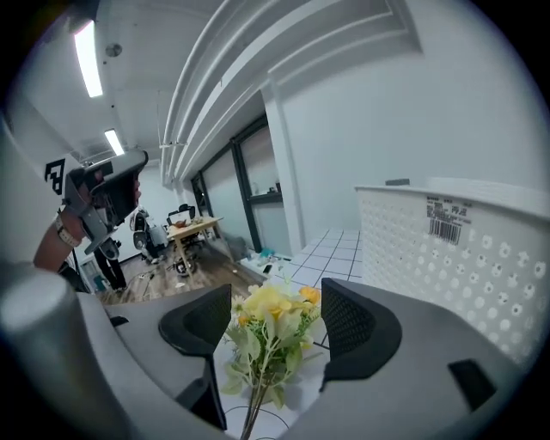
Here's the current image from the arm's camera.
From this vantage point, how far off is the spot at (313, 197)? Tell me briefly. I'd estimate 84 centimetres.
I'm trying to tell which is farther from the camera, the spot at (342, 284) or the spot at (211, 203). Tell me briefly. The spot at (211, 203) is more distant.
Is the separation between the spot at (168, 252) and the camera under 190 centimetres? No.
Would the spot at (198, 192) be more than 580 centimetres from the camera in this shot? No.
Which of these is closer to the viewer: the spot at (212, 192) or the spot at (259, 277)? Tell me briefly. The nearer one is the spot at (259, 277).
